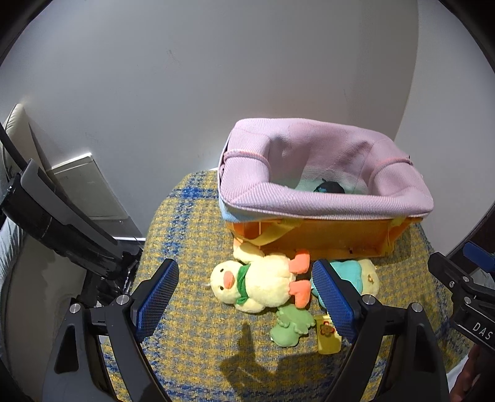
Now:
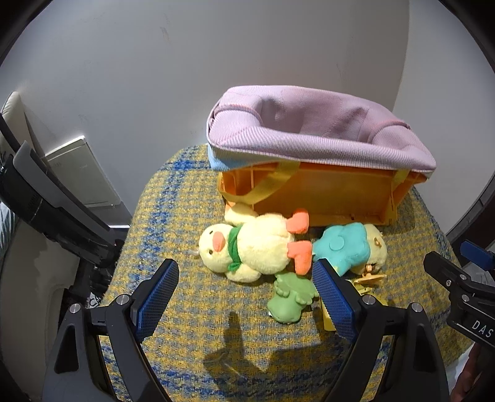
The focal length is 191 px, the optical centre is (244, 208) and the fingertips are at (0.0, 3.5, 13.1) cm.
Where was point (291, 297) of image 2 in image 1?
[291, 327]
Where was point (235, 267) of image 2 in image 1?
[243, 301]
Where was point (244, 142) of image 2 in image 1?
[253, 201]
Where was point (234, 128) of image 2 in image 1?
[244, 182]
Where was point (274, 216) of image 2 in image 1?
[278, 258]
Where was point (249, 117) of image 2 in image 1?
[258, 166]
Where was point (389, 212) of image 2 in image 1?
[385, 246]
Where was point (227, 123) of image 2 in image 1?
[237, 175]
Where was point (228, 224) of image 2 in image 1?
[237, 261]
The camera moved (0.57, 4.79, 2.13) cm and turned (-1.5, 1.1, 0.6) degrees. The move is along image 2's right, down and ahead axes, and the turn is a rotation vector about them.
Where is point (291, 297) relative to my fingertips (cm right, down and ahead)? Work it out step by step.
In image 1: (291, 327)
Lens distortion: too large to triangulate
Depth ≈ 18.0 cm
Right of the camera ≈ 4.9 cm
Down from the camera ≈ 9.3 cm
Offset = (right, down, depth) − fingertips = (4.9, 9.3, 18.0) − (0.0, 3.5, 13.1) = (4.9, 5.8, 4.9) cm
Would the fingertips close on that exact spot? no
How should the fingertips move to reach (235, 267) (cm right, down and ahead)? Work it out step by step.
In image 1: (243, 301)
Lens distortion: too large to triangulate
Depth ≈ 21.3 cm
Right of the camera ≈ -1.0 cm
Down from the camera ≈ 6.9 cm
Offset = (right, down, depth) − fingertips = (-1.0, 6.9, 21.3) − (0.0, 3.5, 13.1) = (-1.0, 3.4, 8.2) cm
Would the fingertips close on that exact spot? no
